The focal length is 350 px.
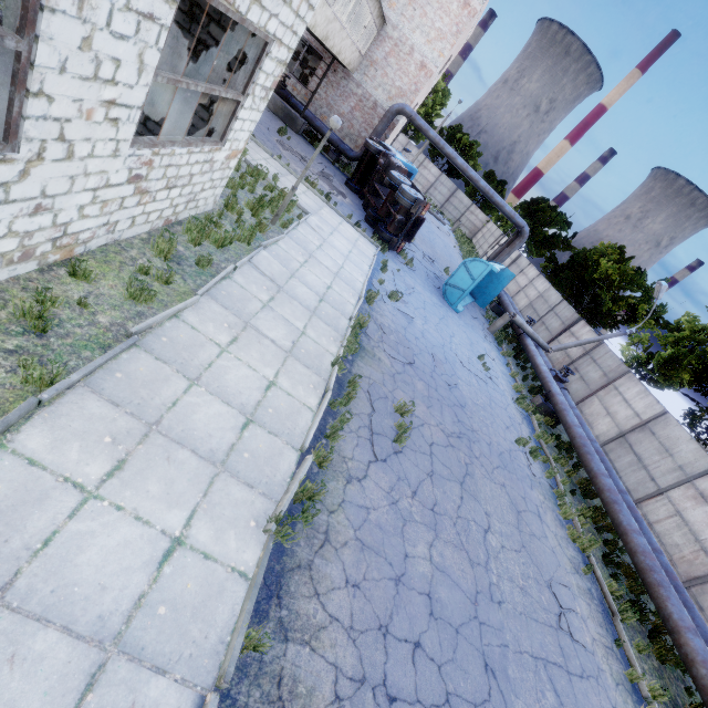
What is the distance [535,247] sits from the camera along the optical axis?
38.9 m

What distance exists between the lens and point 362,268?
13609 millimetres

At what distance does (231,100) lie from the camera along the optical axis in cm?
695

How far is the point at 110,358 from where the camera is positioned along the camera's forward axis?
4688 millimetres

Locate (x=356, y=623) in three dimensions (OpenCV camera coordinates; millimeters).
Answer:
(36, 3469, 4559)

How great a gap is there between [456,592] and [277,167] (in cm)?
1578

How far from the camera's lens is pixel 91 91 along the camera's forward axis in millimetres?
3832

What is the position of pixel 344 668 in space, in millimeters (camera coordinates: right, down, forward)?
(-110, 3667, 4125)

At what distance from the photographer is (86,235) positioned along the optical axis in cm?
539

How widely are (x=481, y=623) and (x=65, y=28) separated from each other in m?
9.20

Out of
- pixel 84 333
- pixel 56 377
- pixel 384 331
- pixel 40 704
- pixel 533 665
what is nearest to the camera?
pixel 40 704

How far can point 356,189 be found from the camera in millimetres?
21250

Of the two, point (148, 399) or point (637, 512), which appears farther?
point (637, 512)

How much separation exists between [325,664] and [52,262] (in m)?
6.42

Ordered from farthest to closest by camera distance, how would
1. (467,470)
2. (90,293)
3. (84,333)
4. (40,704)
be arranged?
(467,470), (90,293), (84,333), (40,704)

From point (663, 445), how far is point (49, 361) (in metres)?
18.4

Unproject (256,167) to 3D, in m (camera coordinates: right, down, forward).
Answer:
(-3.45, -6.57, 12.48)

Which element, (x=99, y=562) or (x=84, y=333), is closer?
(x=99, y=562)

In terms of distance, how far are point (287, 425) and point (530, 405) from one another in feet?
40.7

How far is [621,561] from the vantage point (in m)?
11.2

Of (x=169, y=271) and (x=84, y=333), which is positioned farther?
(x=169, y=271)

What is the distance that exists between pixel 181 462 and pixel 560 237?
46274mm

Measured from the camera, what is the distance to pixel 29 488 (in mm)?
3393
